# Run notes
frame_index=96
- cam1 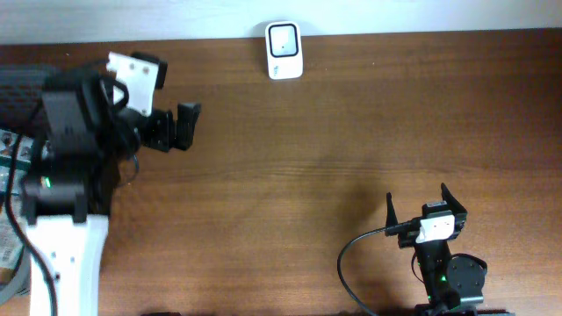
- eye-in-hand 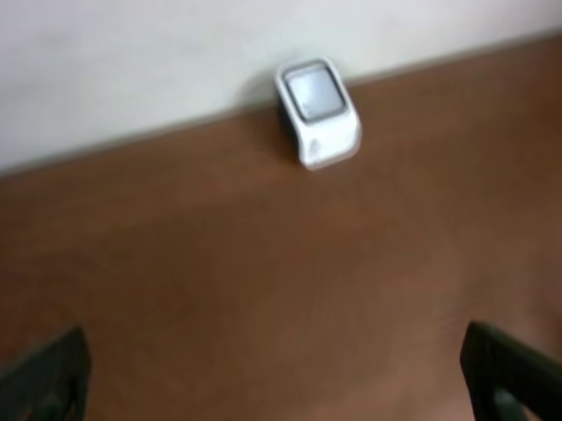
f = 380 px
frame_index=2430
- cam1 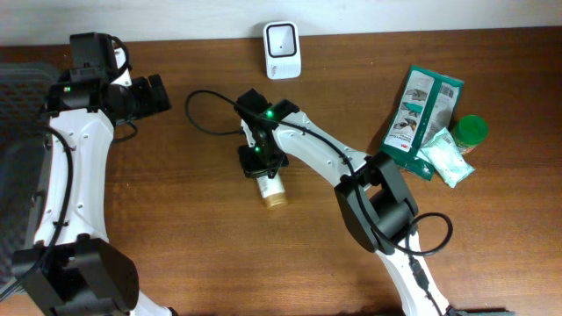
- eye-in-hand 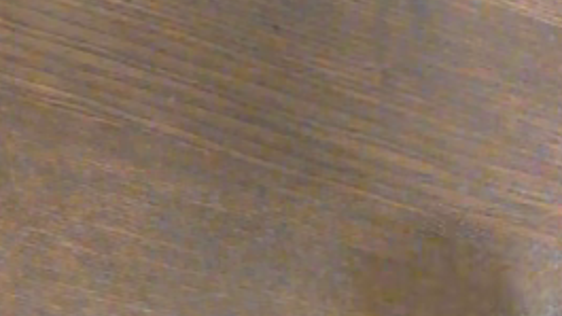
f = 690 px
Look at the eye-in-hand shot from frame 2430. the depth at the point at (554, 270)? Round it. 14 in.
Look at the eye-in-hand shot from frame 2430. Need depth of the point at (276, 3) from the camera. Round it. 13 in.
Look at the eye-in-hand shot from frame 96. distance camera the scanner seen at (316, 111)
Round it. 20 in.
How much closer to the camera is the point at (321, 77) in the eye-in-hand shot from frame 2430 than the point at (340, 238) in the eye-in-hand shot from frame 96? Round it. 7 in.
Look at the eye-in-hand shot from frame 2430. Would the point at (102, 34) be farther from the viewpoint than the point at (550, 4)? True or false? False.
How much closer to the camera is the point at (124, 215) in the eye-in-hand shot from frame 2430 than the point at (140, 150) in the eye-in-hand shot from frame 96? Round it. 11 in.
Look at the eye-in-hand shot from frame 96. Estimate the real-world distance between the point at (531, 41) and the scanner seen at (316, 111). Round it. 20 in.
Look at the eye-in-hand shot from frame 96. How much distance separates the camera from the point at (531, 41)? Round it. 28 in.
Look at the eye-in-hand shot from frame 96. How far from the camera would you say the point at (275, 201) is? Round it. 21 in.
